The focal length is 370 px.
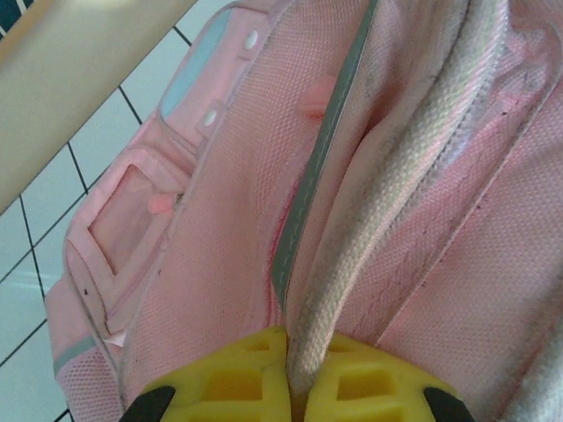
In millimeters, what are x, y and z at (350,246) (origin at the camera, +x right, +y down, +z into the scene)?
(13, 7, 69)

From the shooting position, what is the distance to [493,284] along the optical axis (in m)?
0.08

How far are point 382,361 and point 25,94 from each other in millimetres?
495

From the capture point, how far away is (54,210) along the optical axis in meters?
0.44

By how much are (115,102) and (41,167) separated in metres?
0.14

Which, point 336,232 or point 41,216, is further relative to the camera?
point 41,216

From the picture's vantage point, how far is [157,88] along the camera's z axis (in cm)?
41.8

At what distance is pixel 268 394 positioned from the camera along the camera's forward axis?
62mm

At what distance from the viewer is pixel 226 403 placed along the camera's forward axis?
2.35 inches

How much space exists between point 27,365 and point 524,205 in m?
0.46

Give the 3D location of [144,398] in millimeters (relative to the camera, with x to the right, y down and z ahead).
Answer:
(-23, 31, 61)

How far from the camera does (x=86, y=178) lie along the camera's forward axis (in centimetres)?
42.9

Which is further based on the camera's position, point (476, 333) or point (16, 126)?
point (16, 126)

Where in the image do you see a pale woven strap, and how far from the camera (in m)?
(397, 166), 0.068 m

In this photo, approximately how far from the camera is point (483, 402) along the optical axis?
0.07 meters

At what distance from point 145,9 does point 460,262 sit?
0.46m

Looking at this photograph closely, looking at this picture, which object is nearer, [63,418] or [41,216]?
[63,418]

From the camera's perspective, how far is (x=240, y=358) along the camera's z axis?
7.4 centimetres
